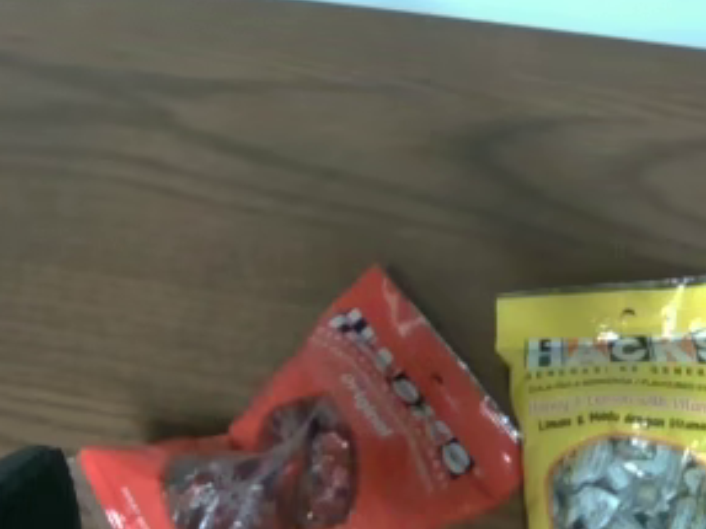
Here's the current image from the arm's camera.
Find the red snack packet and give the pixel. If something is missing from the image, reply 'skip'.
(308, 461)
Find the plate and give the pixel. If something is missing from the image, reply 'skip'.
skip
